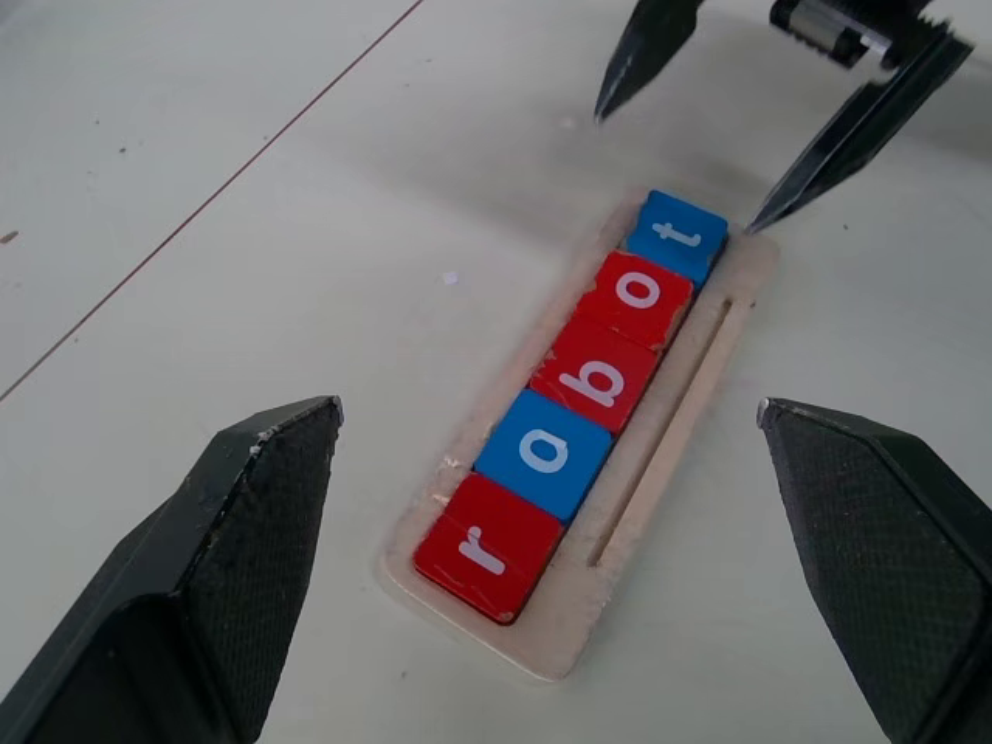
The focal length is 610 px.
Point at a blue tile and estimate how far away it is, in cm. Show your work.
Pixel: (546, 453)
Opposite edges: (496, 426), (593, 480)
Apparent span = √((593 - 496)² + (480 - 426)²) = 111 px
Physical span ≈ 3.3 cm
Distance = focal length · physical span / apparent span = 610 · 3.3 / 111 = 18.1 cm
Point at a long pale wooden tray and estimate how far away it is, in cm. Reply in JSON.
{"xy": [546, 639], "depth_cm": 16.1}
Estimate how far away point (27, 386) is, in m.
0.19
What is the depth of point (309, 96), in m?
0.25
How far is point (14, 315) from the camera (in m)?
0.20
